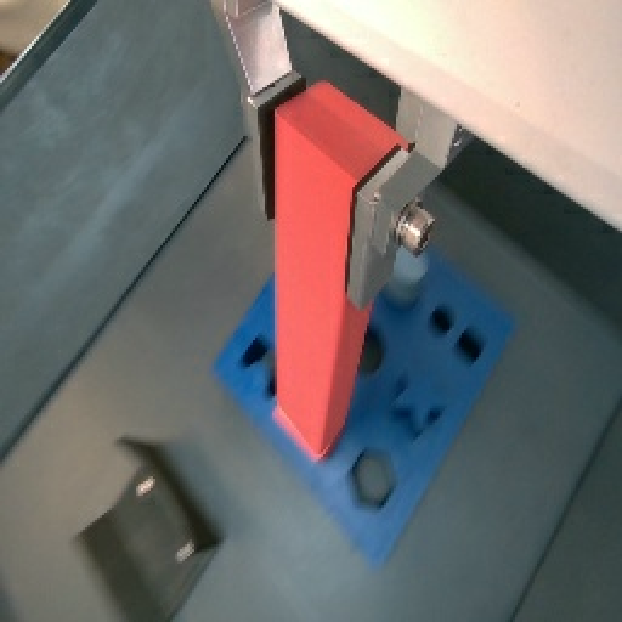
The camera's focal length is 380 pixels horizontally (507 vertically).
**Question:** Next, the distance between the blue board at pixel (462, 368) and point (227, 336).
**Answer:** 27.7 cm

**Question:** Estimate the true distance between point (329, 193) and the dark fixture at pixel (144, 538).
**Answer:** 42.4 cm

